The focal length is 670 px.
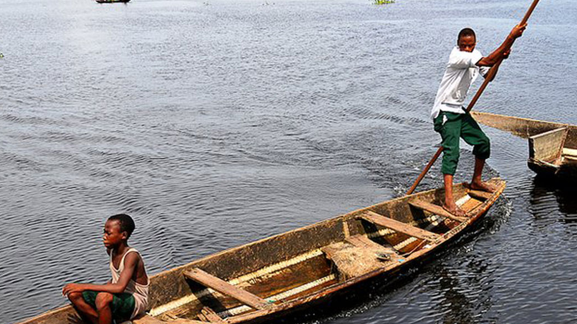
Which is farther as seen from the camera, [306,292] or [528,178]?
[528,178]

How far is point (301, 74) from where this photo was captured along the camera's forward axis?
1977cm

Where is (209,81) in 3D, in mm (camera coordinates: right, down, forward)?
(-2279, -2310, 19439)

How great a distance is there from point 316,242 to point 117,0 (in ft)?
186

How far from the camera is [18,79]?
20791 mm

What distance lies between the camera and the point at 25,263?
26.8 ft

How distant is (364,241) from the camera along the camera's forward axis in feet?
25.0

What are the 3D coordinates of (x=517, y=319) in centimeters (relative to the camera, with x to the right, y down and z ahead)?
(229, 158, 679)

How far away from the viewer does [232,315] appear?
648 cm

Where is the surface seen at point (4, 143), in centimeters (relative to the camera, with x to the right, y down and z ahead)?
(-578, -39, 1356)

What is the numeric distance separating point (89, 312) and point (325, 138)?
8.36 m

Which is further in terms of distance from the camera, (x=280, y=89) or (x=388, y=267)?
(x=280, y=89)

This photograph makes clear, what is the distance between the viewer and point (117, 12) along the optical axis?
4927 cm

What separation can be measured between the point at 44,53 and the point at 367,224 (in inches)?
873

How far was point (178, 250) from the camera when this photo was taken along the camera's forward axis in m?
8.49

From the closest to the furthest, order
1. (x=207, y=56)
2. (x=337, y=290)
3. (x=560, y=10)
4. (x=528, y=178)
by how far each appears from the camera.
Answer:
1. (x=337, y=290)
2. (x=528, y=178)
3. (x=207, y=56)
4. (x=560, y=10)

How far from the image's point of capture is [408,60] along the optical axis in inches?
834

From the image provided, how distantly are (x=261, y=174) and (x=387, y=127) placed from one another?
3.52 m

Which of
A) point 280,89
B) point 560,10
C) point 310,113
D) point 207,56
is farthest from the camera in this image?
point 560,10

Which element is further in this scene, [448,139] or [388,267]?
[448,139]

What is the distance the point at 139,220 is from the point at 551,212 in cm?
575

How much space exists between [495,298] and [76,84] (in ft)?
50.4

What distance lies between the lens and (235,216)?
9.58m
